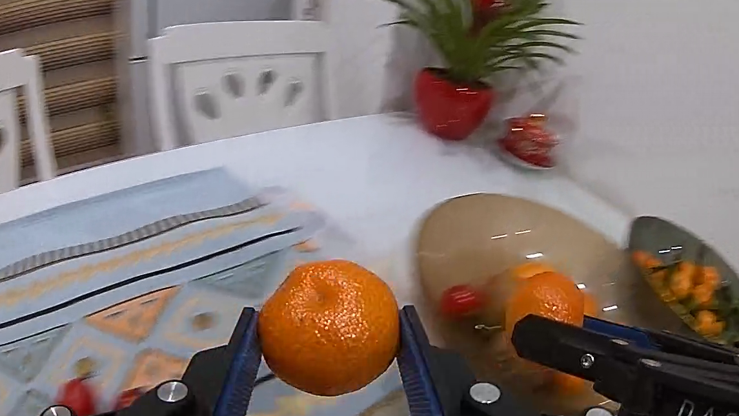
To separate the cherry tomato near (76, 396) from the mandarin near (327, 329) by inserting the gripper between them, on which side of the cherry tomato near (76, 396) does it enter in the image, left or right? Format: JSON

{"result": "right"}

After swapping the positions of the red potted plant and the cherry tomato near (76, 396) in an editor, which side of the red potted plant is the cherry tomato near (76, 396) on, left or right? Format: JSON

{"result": "right"}

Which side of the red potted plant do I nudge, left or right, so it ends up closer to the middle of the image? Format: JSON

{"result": "right"}

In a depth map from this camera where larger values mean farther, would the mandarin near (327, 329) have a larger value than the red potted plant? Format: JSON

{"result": "no"}

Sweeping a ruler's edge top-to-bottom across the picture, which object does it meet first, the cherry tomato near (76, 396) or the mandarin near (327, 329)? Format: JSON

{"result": "the mandarin"}

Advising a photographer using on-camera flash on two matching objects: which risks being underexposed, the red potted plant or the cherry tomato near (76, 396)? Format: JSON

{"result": "the red potted plant"}

